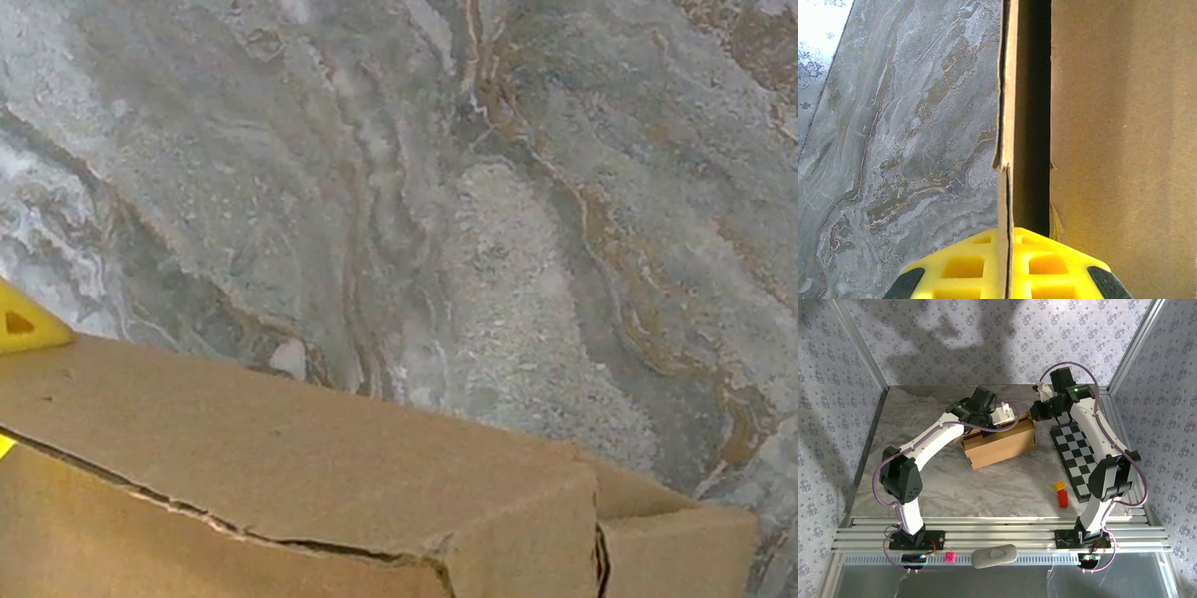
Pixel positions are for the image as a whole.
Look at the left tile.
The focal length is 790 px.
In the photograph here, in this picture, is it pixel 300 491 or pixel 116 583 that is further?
pixel 116 583

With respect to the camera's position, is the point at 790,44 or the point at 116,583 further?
the point at 790,44

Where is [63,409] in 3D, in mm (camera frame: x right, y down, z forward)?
(-55, 19, 135)

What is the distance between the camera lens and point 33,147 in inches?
18.44

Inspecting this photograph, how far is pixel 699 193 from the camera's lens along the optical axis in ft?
0.992

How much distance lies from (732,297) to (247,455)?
0.231 metres

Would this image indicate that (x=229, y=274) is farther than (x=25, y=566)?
Yes

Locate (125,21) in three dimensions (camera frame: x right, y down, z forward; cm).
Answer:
(-14.7, -15.1, 45.3)

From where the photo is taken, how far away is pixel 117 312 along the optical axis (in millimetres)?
422

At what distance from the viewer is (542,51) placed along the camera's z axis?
341 millimetres

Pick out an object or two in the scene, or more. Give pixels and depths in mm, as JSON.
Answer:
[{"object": "box", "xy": [285, 467], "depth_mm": 109}]

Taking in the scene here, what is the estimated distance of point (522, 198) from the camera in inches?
13.17

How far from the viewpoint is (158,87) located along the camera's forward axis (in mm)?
434

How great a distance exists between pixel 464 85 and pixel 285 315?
0.133 m

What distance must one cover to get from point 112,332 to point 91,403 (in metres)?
0.300

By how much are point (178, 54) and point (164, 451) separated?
35.9 cm

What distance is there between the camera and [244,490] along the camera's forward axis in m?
0.103

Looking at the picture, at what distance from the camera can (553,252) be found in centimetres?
32.4
